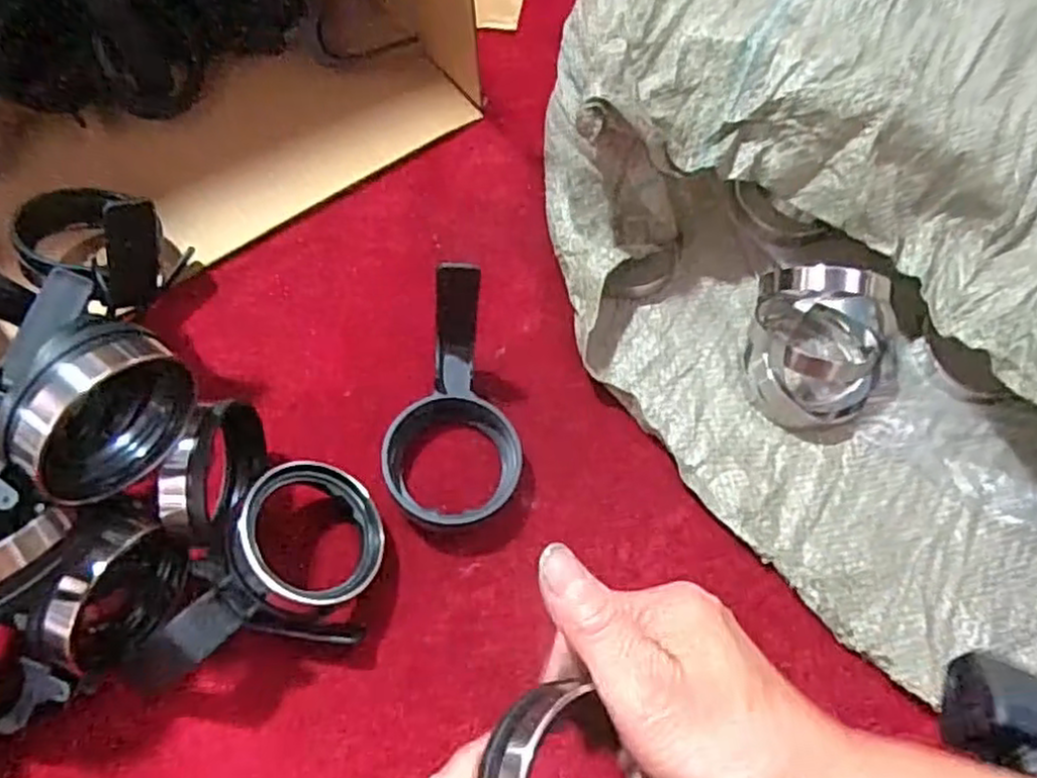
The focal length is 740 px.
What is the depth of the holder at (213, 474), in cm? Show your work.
Edge pixels: (250, 404), (172, 533)
Actual span ≈ 7.4 cm
Apparent span = √((250 - 172)² + (533 - 404)²) = 151 px
Depth = focal length × actual span / apparent span = 740 × 7.4 / 151 = 36.3 cm
